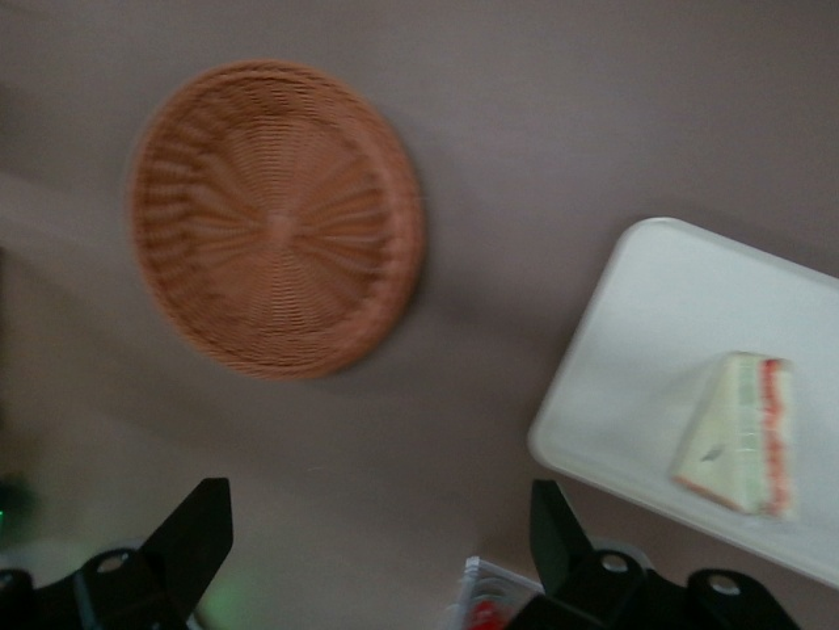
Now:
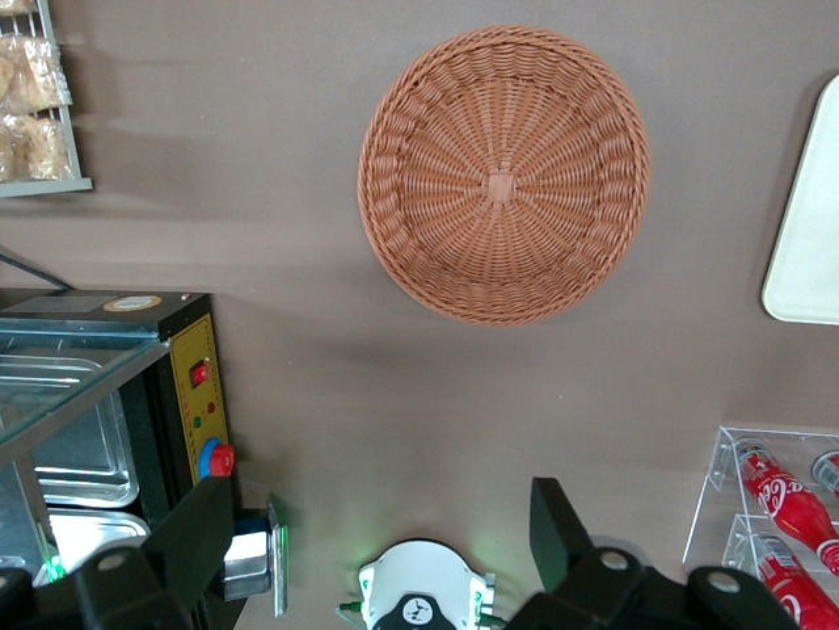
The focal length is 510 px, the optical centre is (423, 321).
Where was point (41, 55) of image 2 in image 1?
out of view
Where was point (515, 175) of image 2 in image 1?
[301, 221]
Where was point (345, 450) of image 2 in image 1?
[97, 451]
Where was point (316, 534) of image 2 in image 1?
[53, 529]
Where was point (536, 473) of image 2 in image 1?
[277, 541]
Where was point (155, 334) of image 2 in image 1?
out of view
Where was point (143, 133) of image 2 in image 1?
out of view
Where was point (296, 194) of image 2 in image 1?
[98, 176]
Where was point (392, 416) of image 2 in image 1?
[148, 431]
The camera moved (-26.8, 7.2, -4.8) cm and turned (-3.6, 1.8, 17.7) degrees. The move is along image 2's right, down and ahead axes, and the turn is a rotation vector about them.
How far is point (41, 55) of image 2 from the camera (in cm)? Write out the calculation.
Match in image 1: out of view, so can't triangulate
Estimated depth ≈ 53.0 cm
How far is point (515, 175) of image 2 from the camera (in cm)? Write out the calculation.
Match in image 1: (301, 221)
Lens distortion: small
With the camera's turn undone = (301, 221) rotated by (3.6, -1.8, -17.7) degrees = (252, 232)
Shift in x = 252 - 515 = -263 px
Pixels from centre = 252 - 423 = -171 px
Depth = (focal length · move right - pixels from centre · move ahead) / shift = (510 · (-26.8) - (-171) · (-4.8)) / (-263) = (-13668 - 820.8) / (-263) = -14488.8 / (-263) = 55.1 cm
